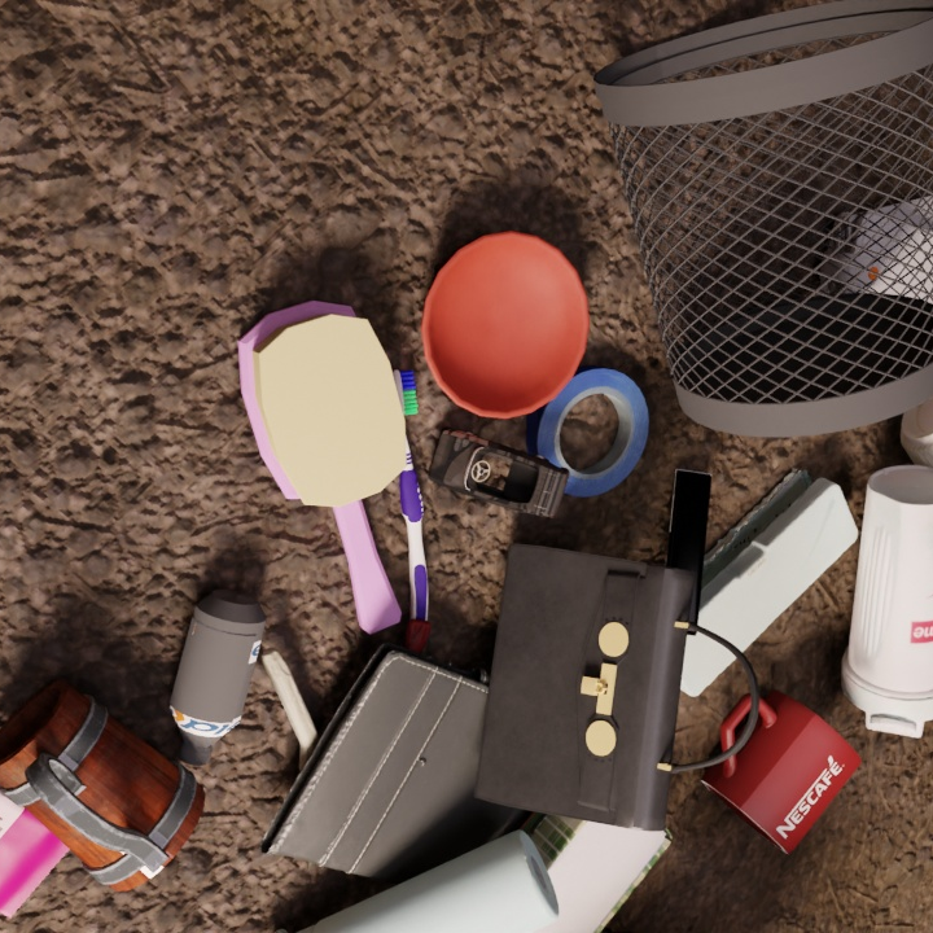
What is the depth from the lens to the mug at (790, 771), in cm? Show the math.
Edges: (725, 717), (831, 803)
Real size across the line of sight ≈ 11.0 cm
Size in the image = √((831 - 725)² + (803 - 717)²) = 136 px
Focal length ≈ 1190 px
Depth = focal length × real size / size in the image = 1190 × 11.0 / 136 = 96.2 cm
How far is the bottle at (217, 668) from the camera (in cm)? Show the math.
Edges: (237, 593), (190, 765)
Real size across the line of sight ≈ 11.3 cm
Size in the image = √((237 - 190)² + (765 - 593)²) = 178 px
Depth = focal length × real size / size in the image = 1190 × 11.3 / 178 = 75.5 cm
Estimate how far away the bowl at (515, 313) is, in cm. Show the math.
Edges: (505, 231), (505, 419)
Real size across the line of sight ≈ 12.5 cm
Size in the image = 419 - 231 = 188 px
Depth = focal length × real size / size in the image = 1190 × 12.5 / 188 = 79.1 cm
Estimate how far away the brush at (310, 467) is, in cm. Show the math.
Edges: (287, 307), (386, 628)
Real size across the line of sight ≈ 21.7 cm
Size in the image = √((386 - 287)² + (628 - 307)²) = 336 px
Depth = focal length × real size / size in the image = 1190 × 21.7 / 336 = 76.9 cm
